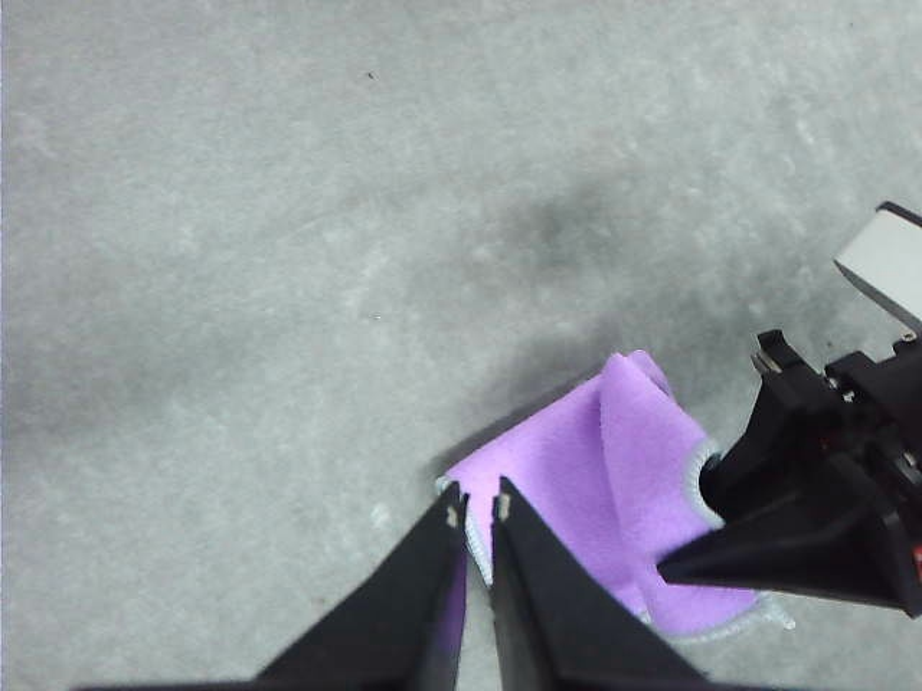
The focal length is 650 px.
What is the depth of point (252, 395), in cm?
30.2
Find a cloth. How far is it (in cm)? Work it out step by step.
Pixel: (607, 461)
Edge pixels: (533, 416), (685, 635)
Span in the image = sqrt((685 - 533)**2 + (635 - 416)**2) = 267 px
Actual span ~ 11.5 cm
Depth = focal length * actual span / span in the image = 650 * 11.5 / 267 = 28.0 cm
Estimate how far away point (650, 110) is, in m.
0.405
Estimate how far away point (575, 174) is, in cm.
37.9
